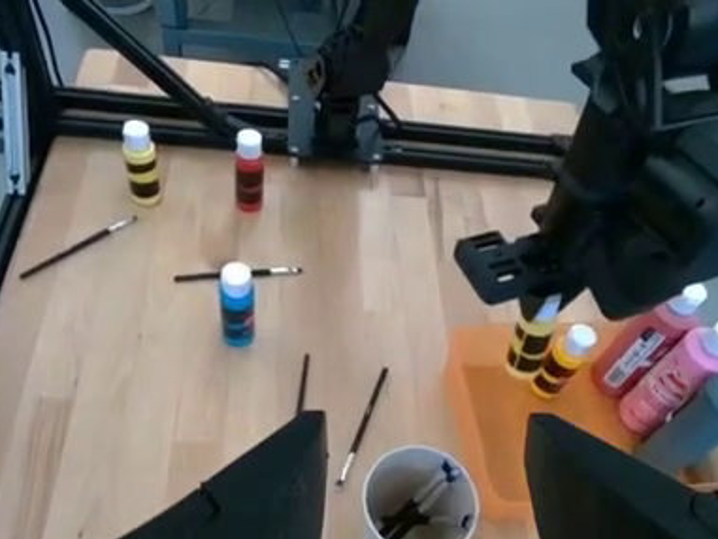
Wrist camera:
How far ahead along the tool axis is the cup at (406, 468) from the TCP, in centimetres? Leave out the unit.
31.5
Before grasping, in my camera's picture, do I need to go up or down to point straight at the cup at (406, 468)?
down
